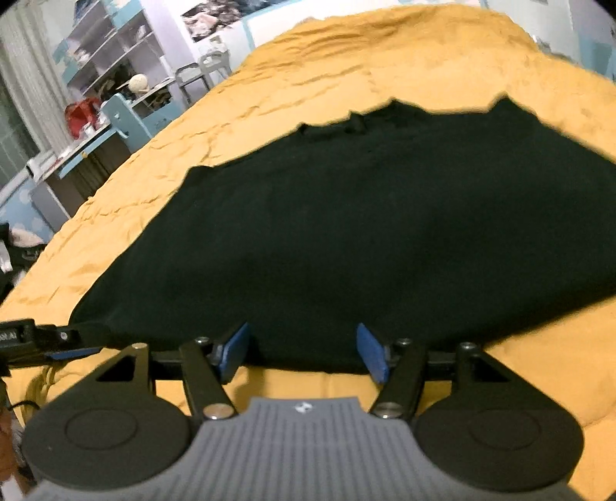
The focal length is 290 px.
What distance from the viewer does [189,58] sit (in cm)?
166.5

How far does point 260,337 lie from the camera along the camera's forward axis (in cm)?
14.7

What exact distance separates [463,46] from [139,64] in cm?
232.1

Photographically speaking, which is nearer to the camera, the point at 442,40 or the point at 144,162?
the point at 144,162

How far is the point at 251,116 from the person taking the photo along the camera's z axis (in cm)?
66.7

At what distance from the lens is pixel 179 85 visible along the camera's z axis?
148.9cm

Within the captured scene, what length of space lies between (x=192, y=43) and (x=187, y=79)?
19.53 inches

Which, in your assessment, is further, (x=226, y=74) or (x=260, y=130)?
(x=226, y=74)

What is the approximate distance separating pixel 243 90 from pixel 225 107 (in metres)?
0.23

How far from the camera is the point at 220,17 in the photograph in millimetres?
1428

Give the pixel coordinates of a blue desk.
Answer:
[123,116]

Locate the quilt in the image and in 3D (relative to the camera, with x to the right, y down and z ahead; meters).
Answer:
(424, 50), at (0.434, -0.785, 0.817)

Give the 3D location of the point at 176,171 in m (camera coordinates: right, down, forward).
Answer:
(-0.266, -0.176, 0.523)

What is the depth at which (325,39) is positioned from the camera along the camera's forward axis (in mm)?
1137

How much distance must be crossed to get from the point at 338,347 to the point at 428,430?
8.4cm

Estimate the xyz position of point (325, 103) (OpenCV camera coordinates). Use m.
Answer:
(0.036, -0.326, 0.547)

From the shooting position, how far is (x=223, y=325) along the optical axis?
0.16m

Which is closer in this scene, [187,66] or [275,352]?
[275,352]

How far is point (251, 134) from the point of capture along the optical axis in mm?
536
